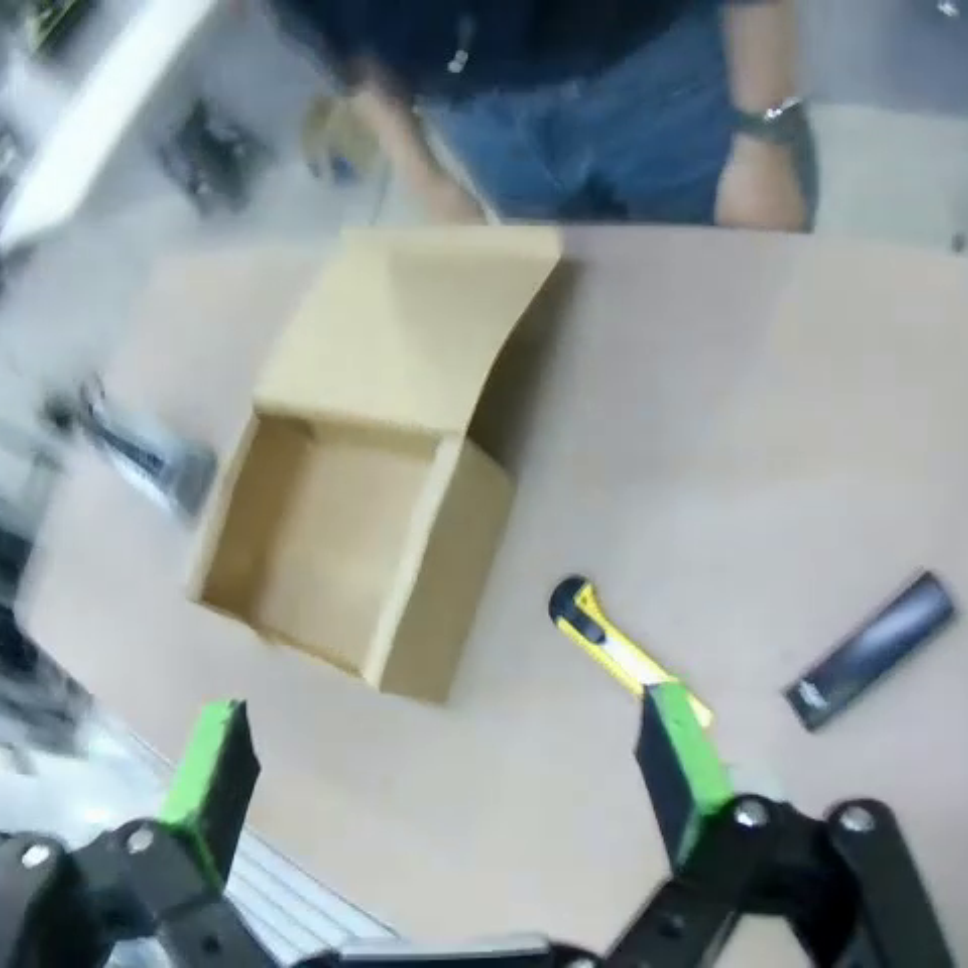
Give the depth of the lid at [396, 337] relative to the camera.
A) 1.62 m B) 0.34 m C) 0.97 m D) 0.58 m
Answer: D
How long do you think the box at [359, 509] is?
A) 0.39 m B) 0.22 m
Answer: A
